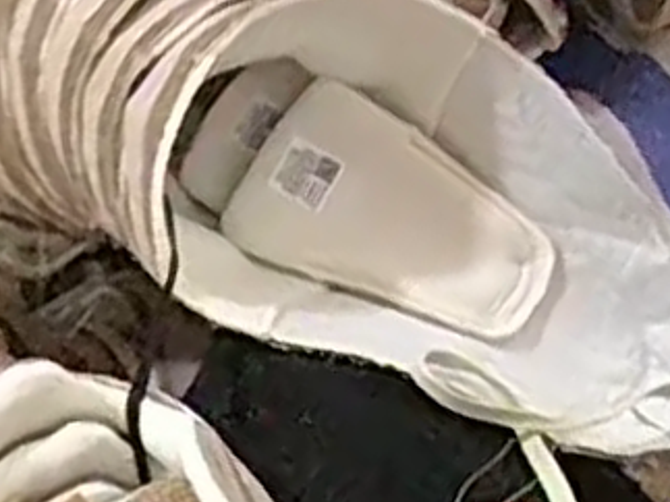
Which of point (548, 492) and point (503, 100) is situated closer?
point (548, 492)

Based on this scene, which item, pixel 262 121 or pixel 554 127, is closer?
pixel 554 127

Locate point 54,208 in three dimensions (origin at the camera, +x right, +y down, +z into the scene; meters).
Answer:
(-0.120, -0.018, 0.573)

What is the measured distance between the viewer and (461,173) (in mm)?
563

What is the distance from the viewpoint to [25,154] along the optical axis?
558mm

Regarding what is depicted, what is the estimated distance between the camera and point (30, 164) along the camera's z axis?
1.835ft

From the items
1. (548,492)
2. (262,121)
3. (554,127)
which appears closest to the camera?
(548,492)

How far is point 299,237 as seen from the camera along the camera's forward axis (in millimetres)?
553

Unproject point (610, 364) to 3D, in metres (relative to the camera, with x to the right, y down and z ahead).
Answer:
(0.119, 0.049, 0.562)

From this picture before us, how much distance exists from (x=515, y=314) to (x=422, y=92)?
103 mm

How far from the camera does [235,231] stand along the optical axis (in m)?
0.55

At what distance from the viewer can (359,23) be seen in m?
0.54

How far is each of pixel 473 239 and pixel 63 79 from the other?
0.18 metres

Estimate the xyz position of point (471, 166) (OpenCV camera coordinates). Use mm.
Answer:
(59, -36, 563)

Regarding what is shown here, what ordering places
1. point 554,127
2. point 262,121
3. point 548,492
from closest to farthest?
point 548,492
point 554,127
point 262,121

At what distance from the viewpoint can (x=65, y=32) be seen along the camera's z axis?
0.54 meters

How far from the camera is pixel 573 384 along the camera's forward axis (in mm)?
552

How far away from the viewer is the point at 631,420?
538 millimetres

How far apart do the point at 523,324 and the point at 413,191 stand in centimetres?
7.4

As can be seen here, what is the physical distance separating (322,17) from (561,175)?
11.9 cm

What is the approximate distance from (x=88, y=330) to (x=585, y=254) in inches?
10.63

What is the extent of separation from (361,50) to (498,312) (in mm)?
125
